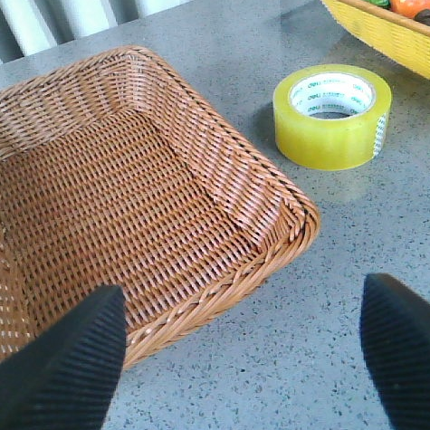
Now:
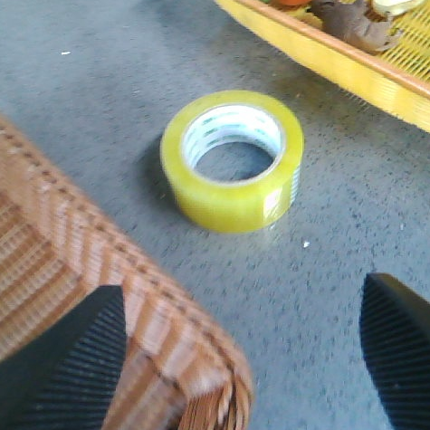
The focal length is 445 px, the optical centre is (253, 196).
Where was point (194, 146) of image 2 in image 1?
[298, 103]
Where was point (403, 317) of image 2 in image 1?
on the gripper
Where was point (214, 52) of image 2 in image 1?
[325, 53]
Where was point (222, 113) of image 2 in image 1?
[325, 80]
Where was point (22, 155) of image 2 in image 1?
[174, 80]
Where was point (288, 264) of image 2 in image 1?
[363, 197]
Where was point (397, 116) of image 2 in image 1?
out of view
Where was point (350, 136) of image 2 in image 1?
out of view
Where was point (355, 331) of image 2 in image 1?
[417, 251]
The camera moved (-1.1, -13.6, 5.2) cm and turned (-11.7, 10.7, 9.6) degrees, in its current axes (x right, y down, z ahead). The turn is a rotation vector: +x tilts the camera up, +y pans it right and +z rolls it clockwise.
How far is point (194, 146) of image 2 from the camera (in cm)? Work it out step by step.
In image 1: (298, 103)
Lens distortion: small
Corrected for the turn = (298, 103) rotated by (11.7, -10.7, -9.6) degrees = (190, 3)
Disparity in y = 3 - 146 = -143 px
Pixels from centre = 3 - 196 = -193 px
Depth = (focal length × move down - pixels from centre × move ahead) / disparity = (445 × (-13.6) - (-193) × 5.2) / (-143) = (-6052 - (-1003.6)) / (-143) = -5048.4 / (-143) = 35.3 cm
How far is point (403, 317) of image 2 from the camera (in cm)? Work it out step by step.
In image 1: it moves with the camera, so can't triangulate
Estimated depth ≈ 9.3 cm
